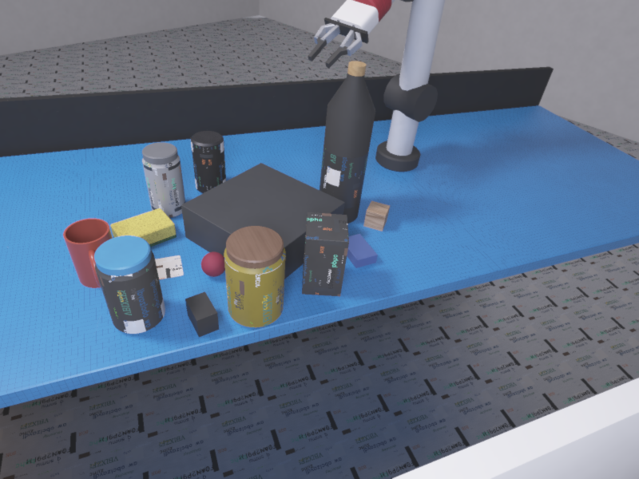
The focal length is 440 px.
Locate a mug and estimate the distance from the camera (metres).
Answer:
(86,250), 0.672 metres

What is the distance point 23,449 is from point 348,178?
1108mm

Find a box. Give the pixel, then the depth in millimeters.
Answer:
[325,254], 692 millimeters

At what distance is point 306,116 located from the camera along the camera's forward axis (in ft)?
4.089

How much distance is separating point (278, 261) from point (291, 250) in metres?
0.121

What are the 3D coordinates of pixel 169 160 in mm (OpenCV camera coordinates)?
(-274, -144, 806)

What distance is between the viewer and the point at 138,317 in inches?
24.95

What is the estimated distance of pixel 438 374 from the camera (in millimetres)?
1435

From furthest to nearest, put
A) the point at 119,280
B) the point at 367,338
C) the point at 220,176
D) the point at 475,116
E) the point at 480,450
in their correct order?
the point at 367,338 → the point at 475,116 → the point at 220,176 → the point at 119,280 → the point at 480,450

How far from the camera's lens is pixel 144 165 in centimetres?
81.1

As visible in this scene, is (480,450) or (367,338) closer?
(480,450)

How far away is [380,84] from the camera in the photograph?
127.0cm

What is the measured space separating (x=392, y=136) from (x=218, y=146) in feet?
1.414

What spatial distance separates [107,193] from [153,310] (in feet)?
1.317

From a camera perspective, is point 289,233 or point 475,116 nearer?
point 289,233

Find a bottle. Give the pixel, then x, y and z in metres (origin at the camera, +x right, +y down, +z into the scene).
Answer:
(347, 140), at (0.051, -0.178, 0.792)

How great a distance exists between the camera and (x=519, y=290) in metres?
1.780

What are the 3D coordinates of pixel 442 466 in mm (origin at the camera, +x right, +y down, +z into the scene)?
(74, 137, 265)

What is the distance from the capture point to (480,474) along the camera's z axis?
26.3 centimetres

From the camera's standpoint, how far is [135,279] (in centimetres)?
59.2

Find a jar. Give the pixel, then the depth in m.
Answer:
[130,283], 0.591 m
